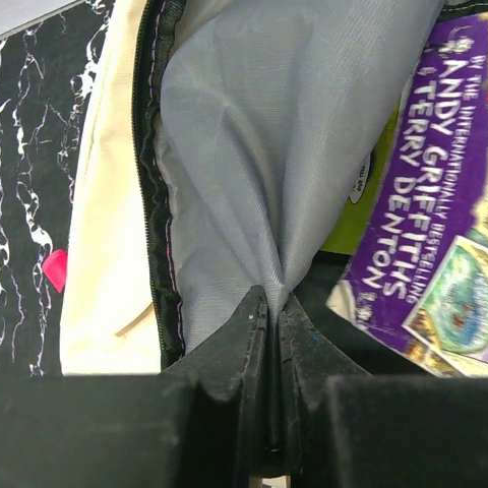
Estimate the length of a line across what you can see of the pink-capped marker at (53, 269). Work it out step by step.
Real span ≈ 2.9 cm
Edge pixels: (53, 284), (55, 251)
Span in pixels = √((55 − 53)² + (284 − 251)²) = 33 px
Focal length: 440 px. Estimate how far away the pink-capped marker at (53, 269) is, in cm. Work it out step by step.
Distance from the camera = focal length × real span ÷ span in pixels = 440 × 2.9 ÷ 33 = 38.7 cm
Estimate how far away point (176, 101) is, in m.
0.182
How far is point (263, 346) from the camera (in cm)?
10.0
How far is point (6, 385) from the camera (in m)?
0.033
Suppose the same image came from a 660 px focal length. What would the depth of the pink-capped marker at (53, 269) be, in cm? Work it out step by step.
Distance from the camera = focal length × real span ÷ span in pixels = 660 × 2.9 ÷ 33 = 58.0 cm
